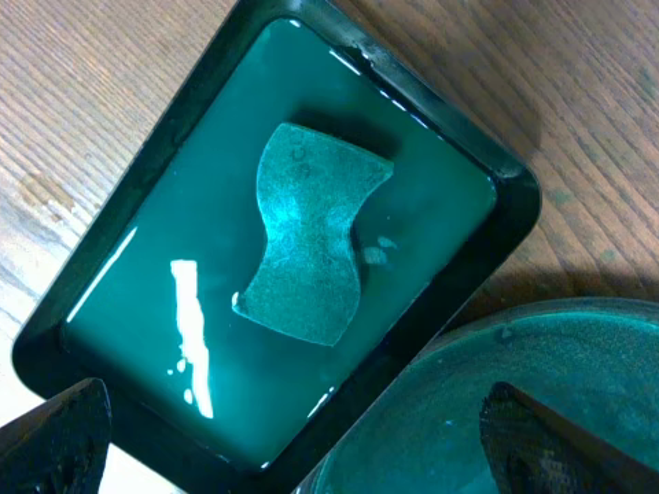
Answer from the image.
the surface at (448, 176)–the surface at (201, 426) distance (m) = 0.234
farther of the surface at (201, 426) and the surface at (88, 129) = surface at (201, 426)
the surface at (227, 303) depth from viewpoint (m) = 0.285
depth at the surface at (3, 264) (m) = 0.272
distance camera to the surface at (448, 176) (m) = 0.273
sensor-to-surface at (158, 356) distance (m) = 0.291
